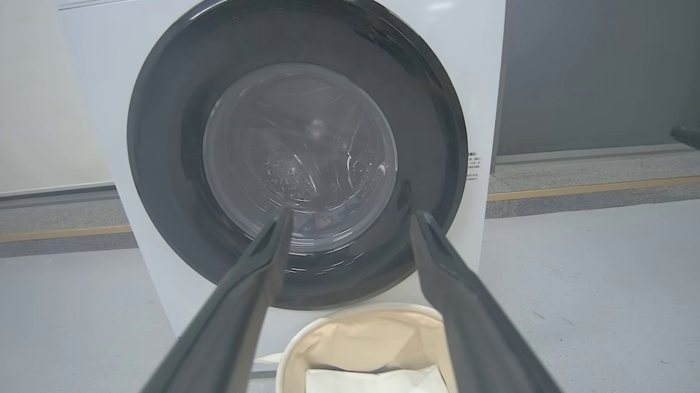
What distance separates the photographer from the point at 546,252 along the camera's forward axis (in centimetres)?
106.6

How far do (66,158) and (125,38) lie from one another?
1.503 m

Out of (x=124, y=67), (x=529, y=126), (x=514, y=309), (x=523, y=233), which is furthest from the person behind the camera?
(x=529, y=126)

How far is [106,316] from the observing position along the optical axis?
37.35 inches

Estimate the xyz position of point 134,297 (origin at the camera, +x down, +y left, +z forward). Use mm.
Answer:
(358, 758, 1033)

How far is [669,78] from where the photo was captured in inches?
57.90

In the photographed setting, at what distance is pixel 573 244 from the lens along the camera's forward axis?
1090 millimetres

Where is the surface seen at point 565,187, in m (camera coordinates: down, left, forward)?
(-0.042, -0.994, 1.302)

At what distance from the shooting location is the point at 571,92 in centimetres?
150.0

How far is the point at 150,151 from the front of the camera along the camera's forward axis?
1.493 feet

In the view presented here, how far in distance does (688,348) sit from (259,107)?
111.9 centimetres

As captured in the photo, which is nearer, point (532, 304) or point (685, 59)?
point (532, 304)

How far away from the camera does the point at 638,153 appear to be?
1.654 metres

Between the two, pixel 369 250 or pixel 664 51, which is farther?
pixel 664 51

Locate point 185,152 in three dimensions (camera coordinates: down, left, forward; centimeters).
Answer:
(-7.1, 26.5, 48.5)

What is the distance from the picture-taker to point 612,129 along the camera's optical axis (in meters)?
1.590

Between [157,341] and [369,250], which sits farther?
[157,341]

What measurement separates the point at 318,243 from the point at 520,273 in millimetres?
783

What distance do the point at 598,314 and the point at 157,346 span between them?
1253 mm

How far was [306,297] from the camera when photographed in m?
0.530

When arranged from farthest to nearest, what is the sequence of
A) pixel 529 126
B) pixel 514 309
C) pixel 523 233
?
pixel 529 126
pixel 523 233
pixel 514 309

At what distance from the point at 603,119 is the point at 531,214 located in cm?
81.4

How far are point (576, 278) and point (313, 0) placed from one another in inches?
43.11
